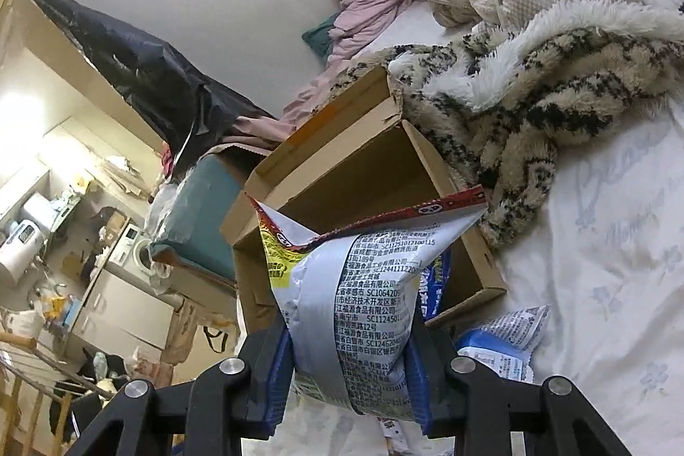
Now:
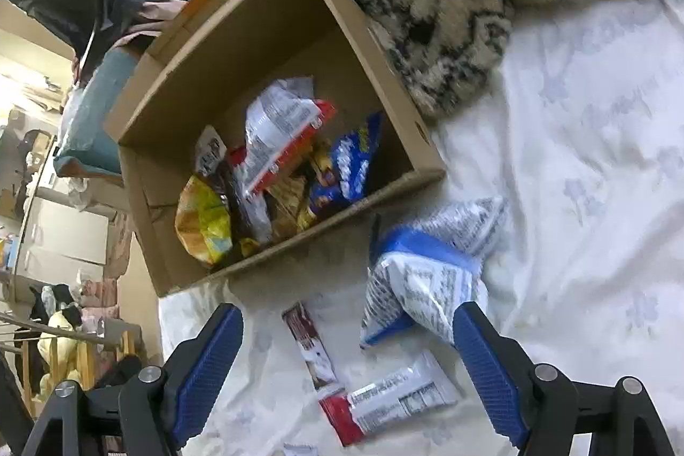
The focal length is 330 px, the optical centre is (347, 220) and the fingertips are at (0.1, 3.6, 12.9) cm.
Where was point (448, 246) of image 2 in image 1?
[505, 342]
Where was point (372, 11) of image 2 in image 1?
[451, 160]
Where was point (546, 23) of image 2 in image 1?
[581, 160]
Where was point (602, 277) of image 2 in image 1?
[620, 356]
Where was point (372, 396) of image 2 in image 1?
out of view
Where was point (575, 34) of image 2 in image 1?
[603, 167]
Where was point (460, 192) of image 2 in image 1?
[516, 304]
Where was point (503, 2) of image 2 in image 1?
[548, 149]
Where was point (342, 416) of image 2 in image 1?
out of view
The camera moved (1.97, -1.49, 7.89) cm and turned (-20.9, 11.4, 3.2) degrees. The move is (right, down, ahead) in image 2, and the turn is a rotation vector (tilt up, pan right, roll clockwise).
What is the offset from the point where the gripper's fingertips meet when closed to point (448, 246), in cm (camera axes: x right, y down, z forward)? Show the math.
Same point in image 1: (505, 342)
Lens distortion: too large to triangulate
Estimated depth ≈ 17.9 cm
Right of the camera ≈ 5.7 cm
Down from the camera ≈ 1.5 cm
Offset = (right, down, depth) − fingertips = (5.7, 1.5, 17.9) − (0.1, 3.6, 12.9) = (5.6, -2.1, 5.0) cm
Would closing now pinch that exact spot? no
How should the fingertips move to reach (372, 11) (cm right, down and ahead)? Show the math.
Same point in image 1: (451, 160)
Lens distortion: too large to triangulate
Estimated depth ≈ 26.3 cm
Right of the camera ≈ 2.3 cm
Down from the camera ≈ -19.5 cm
Offset = (right, down, depth) − fingertips = (2.3, -19.5, 26.3) − (0.1, 3.6, 12.9) = (2.2, -23.1, 13.4) cm
Would closing now pinch that exact spot? no
